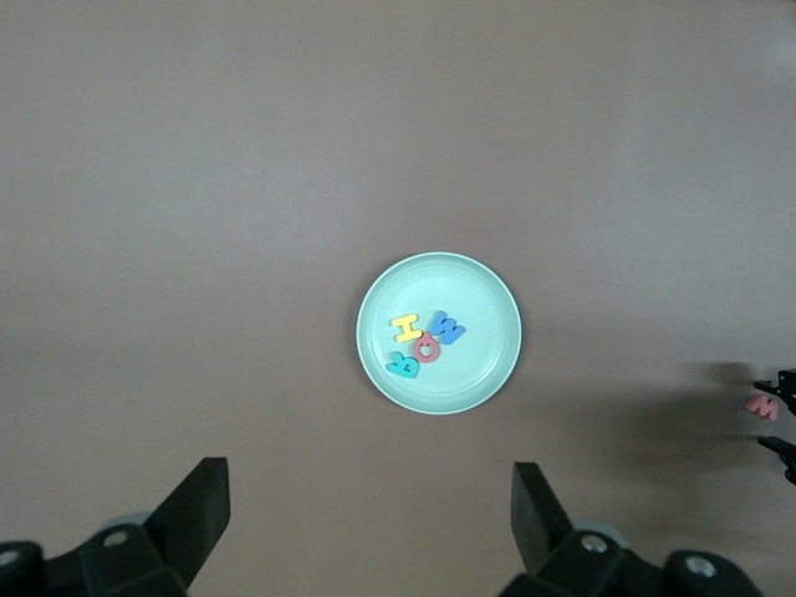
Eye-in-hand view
Could you tell me the width of the mint green plate?
a) 12.5 cm
b) 4.9 cm
c) 7.9 cm
d) 20.0 cm
d
For this image, determine the depth of the mint green plate.
a) 30.1 cm
b) 60.2 cm
c) 15.1 cm
b
